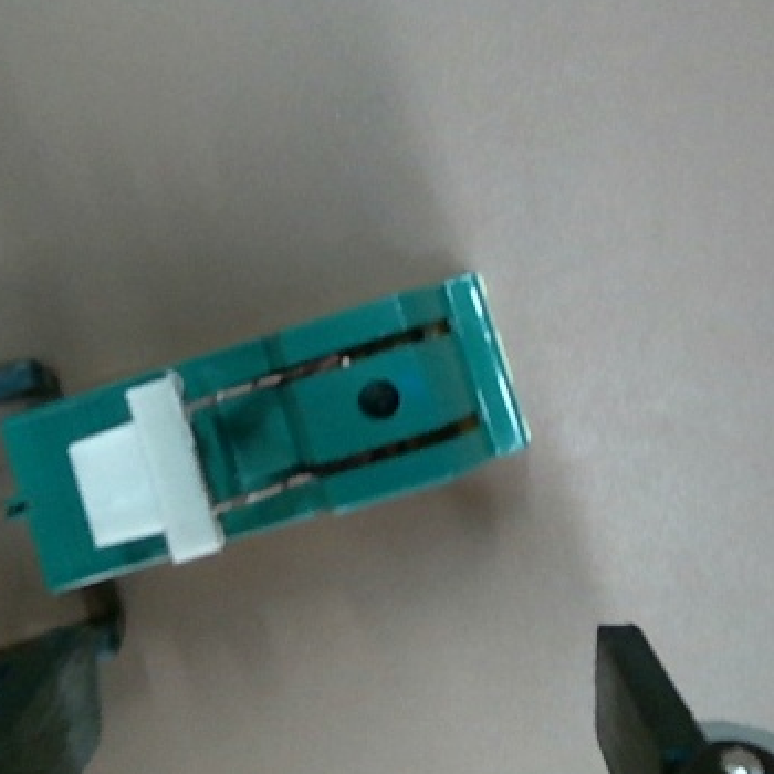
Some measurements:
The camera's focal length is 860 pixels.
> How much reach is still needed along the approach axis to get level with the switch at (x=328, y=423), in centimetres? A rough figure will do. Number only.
2
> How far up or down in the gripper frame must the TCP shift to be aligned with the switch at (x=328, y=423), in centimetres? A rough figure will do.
up 4
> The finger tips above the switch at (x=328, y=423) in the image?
no
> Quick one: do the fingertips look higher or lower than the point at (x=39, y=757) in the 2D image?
higher
